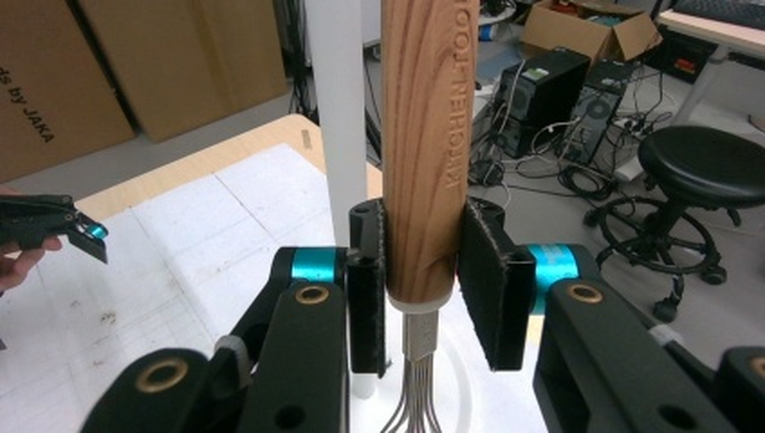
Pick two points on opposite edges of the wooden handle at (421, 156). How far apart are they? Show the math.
Physical size ≈ 1.9 cm
Opposite edges: (385, 156), (466, 156)
Size in pixels = 466 − 385 = 81 px
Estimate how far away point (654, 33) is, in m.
2.354
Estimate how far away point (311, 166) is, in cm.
64.1
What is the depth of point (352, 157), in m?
0.171
